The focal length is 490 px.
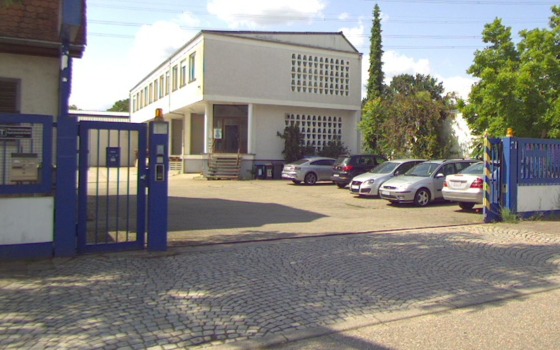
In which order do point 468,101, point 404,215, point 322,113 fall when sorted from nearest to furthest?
1. point 404,215
2. point 468,101
3. point 322,113

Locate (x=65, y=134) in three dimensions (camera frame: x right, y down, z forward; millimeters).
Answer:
(-3013, -564, 7376)

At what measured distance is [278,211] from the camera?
45.5ft

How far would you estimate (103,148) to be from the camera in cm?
787

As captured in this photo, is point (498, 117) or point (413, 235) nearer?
point (413, 235)

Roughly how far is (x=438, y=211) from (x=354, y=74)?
22.2 meters

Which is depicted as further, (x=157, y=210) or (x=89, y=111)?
(x=89, y=111)

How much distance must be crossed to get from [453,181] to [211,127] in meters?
20.7

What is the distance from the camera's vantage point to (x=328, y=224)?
10879 mm

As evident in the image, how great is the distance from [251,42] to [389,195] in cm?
1784

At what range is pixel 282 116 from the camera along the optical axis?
32.9 meters

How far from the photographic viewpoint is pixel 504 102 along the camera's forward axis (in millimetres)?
17252

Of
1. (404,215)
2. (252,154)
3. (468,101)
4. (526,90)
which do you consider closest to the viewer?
(404,215)

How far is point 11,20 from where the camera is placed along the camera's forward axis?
1078 centimetres

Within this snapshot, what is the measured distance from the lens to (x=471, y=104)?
1955 cm

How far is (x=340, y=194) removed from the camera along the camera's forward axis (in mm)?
19494

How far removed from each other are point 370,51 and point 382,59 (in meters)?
0.96

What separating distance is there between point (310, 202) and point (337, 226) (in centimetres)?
626

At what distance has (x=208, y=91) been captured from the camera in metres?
29.9

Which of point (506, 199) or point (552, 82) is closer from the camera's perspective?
point (506, 199)

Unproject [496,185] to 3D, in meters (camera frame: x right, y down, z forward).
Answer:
(5.09, 0.25, 11.14)

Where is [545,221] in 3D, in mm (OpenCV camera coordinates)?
(5902, 1005, 10426)

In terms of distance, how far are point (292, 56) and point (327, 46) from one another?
2766 mm
